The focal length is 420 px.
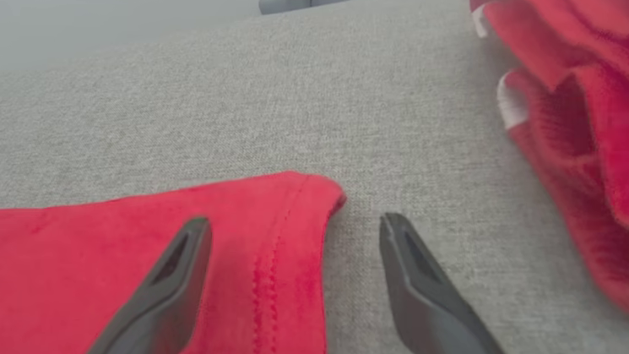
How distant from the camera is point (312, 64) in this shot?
192 mm

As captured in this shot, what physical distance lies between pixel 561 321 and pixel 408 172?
0.06 meters

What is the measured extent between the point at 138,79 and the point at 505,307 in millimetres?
210

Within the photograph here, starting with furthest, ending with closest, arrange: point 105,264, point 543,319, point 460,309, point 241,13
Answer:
point 241,13
point 105,264
point 543,319
point 460,309

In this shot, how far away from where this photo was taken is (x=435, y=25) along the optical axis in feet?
0.63

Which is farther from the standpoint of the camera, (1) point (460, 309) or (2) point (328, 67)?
(2) point (328, 67)

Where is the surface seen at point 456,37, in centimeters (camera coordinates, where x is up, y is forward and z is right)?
(5.9, 18.1, 6.0)

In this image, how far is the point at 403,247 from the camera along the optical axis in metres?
0.09

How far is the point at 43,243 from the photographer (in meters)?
0.15

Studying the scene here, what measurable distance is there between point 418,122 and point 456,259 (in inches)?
2.19

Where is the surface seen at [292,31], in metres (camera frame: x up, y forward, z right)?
(0.078, 0.225, -0.012)

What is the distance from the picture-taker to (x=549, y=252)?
0.11m

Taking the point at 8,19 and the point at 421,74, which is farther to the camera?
the point at 8,19

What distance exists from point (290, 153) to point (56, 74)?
200 millimetres

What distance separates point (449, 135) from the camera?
0.469 feet

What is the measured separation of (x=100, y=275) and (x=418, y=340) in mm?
105

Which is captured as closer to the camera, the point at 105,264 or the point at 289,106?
the point at 105,264

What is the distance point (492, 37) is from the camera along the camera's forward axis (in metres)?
0.17

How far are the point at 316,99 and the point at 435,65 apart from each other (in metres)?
0.05

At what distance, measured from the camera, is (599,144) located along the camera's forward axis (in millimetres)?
80

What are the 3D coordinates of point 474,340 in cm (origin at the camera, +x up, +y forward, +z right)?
(-2.7, 7.0, 2.7)

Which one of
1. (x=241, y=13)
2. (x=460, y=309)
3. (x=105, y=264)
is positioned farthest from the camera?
(x=241, y=13)

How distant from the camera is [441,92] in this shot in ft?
0.52
